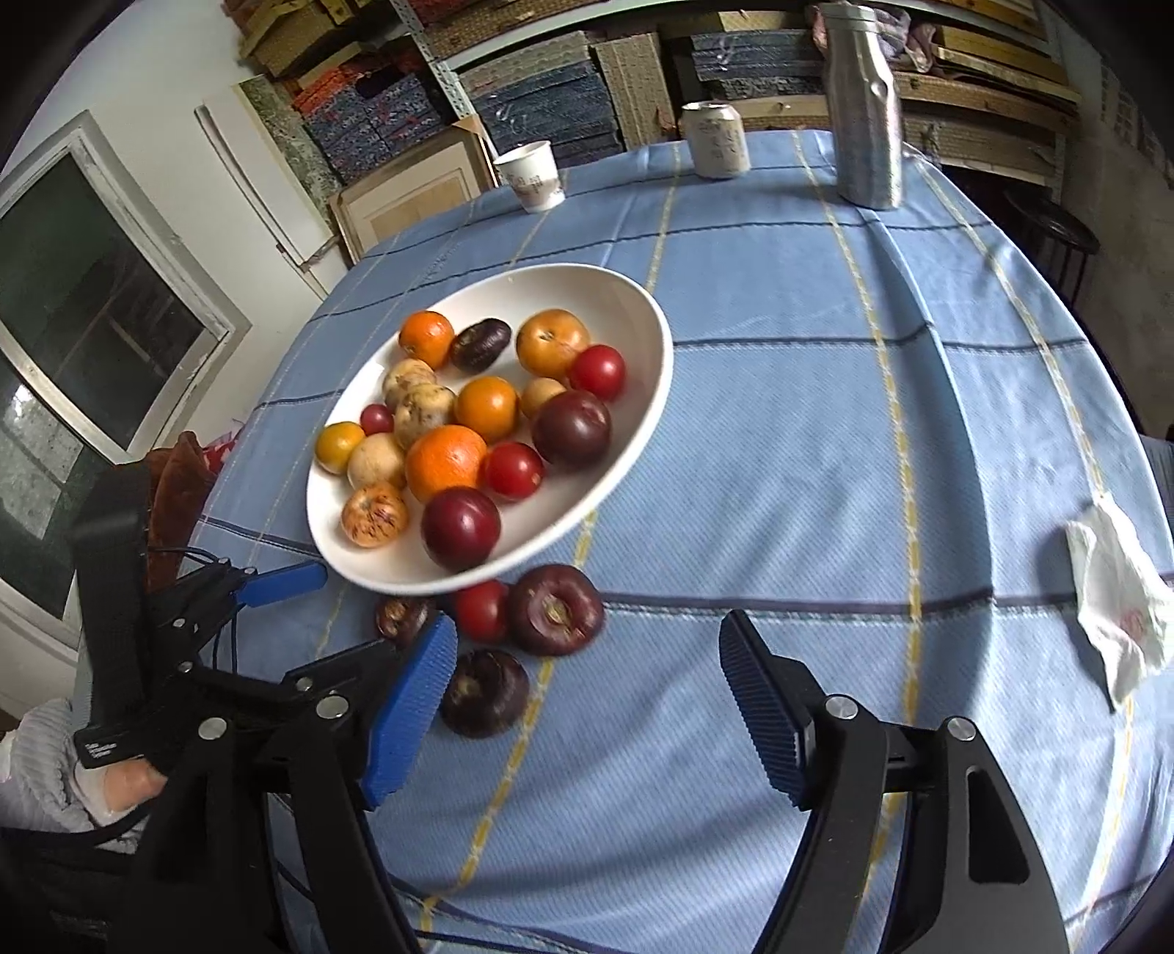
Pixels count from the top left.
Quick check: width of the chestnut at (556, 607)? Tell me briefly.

41 millimeters wide.

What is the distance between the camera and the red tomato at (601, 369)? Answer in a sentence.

It's roughly 235 millimeters from the lens.

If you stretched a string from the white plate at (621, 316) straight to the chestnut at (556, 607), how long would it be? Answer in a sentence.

They're about 185 millimeters apart.

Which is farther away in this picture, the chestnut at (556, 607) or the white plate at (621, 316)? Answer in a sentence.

That's the white plate.

